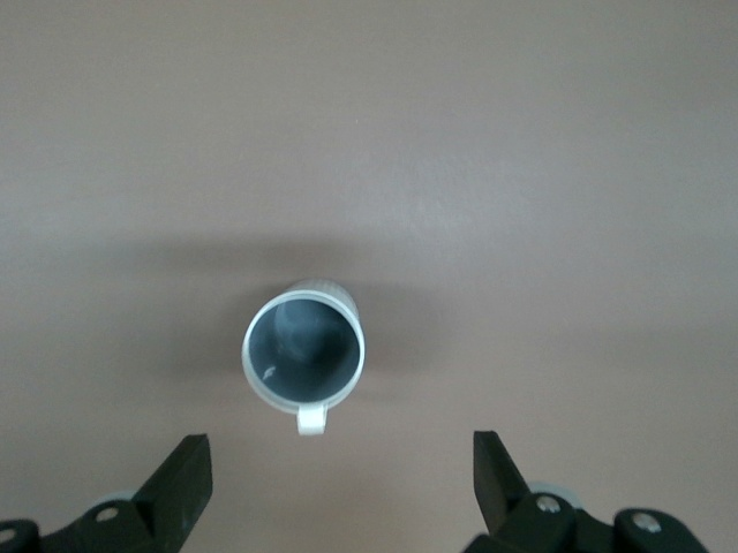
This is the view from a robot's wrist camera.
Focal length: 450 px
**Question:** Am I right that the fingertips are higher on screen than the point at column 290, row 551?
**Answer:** Yes.

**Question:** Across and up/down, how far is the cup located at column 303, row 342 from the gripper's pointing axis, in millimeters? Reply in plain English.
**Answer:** To center the cup located at column 303, row 342 on the tool axis, the gripper moves 48 millimeters left and 25 millimeters down.

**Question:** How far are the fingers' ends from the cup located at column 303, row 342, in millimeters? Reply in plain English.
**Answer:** The distance separating the cup located at column 303, row 342 from the fingertips is 239 millimeters.

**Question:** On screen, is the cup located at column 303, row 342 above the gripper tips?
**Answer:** Yes.

